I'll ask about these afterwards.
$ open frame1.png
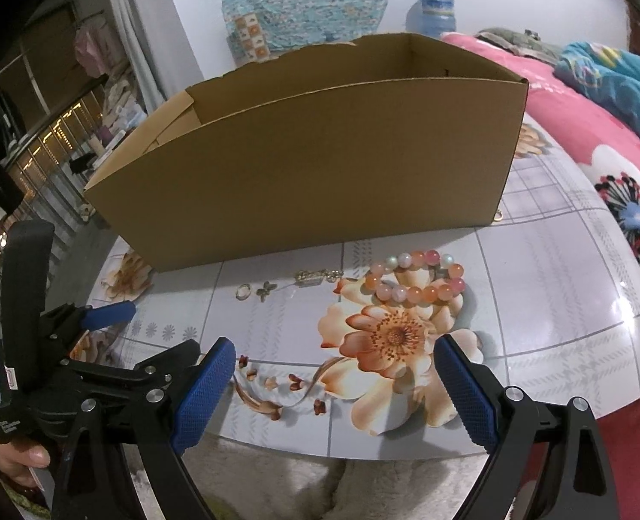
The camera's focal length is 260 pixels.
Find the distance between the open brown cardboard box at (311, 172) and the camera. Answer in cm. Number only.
13.7
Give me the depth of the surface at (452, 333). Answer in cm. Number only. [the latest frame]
13.3
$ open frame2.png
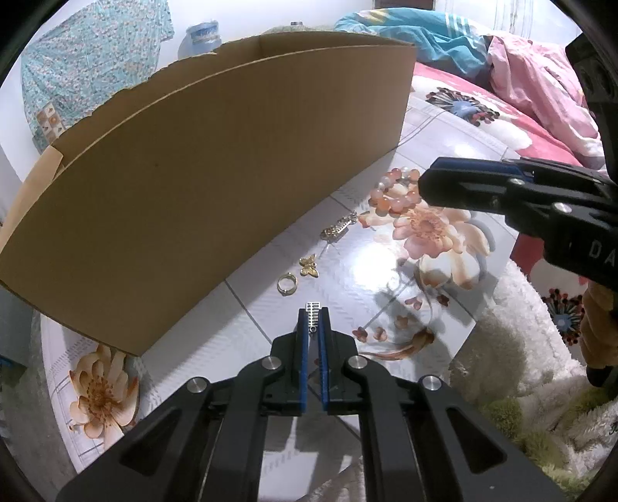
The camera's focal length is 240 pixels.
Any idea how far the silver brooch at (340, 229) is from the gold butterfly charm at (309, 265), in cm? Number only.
3.5
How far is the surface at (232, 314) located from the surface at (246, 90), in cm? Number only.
11.6
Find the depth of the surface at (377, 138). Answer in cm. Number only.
17.5
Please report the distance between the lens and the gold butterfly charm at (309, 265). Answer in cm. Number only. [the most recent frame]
14.7
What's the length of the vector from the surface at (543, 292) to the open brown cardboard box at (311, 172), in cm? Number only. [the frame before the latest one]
16.3
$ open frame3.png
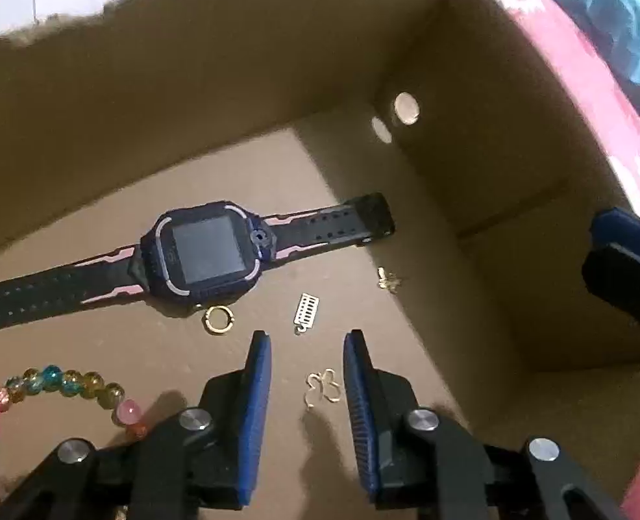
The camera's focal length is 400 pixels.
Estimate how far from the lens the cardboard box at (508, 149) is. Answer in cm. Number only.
18.0
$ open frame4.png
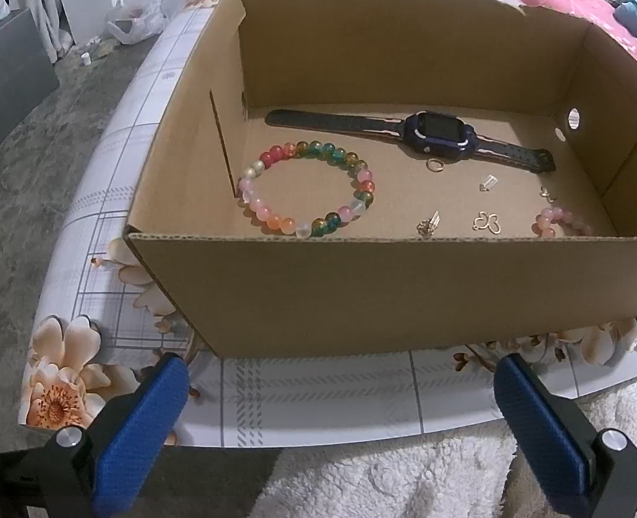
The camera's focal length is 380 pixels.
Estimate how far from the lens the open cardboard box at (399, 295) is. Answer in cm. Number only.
12.6
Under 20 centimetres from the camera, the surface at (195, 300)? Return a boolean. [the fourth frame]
true
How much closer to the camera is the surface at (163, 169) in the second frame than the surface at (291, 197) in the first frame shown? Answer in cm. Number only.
8.4
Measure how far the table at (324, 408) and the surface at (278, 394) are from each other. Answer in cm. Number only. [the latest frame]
2.4
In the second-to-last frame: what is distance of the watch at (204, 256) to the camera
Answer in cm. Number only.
16.4
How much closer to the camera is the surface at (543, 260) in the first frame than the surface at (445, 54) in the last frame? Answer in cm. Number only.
12.4
